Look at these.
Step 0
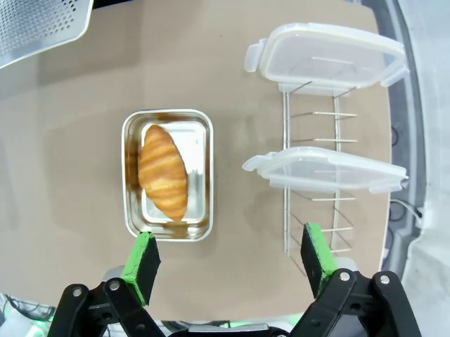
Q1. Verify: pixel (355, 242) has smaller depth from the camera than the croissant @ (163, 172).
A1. no

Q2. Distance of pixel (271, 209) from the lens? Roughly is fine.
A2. 0.41 metres

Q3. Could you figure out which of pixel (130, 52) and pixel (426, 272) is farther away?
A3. pixel (426, 272)

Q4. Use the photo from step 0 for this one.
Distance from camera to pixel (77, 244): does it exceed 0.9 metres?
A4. no

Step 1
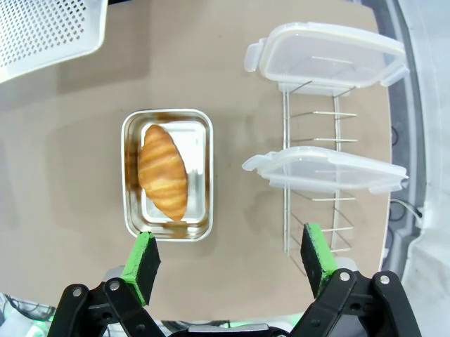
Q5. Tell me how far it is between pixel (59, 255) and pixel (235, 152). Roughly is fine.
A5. 0.39 metres

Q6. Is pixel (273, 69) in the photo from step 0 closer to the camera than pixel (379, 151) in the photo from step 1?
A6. yes

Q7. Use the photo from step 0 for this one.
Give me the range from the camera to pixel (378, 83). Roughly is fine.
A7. 0.39 metres

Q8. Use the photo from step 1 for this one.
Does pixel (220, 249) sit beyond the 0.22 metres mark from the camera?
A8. yes

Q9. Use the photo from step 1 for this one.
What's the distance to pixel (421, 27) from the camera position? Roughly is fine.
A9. 1.05 metres

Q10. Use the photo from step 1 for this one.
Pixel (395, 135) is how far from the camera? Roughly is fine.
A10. 1.31 metres

